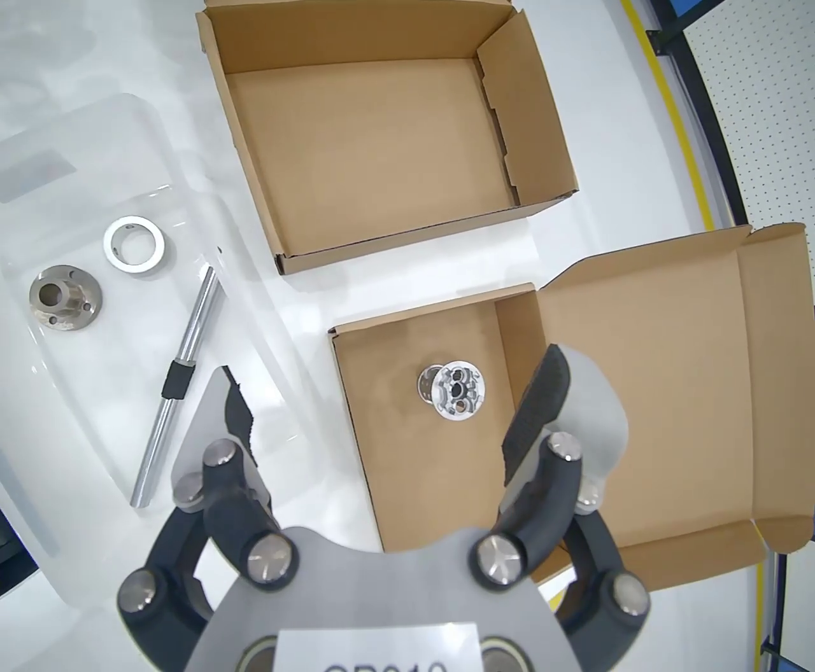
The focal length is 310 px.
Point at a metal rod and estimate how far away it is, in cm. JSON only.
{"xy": [156, 444], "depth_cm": 26.6}
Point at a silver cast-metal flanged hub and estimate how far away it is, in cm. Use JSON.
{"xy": [451, 388], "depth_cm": 28.4}
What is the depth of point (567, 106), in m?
1.027
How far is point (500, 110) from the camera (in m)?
0.346
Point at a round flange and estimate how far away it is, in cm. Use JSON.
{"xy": [80, 304], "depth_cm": 24.0}
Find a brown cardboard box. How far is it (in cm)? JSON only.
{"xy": [383, 125], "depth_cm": 32.3}
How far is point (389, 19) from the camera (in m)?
0.275
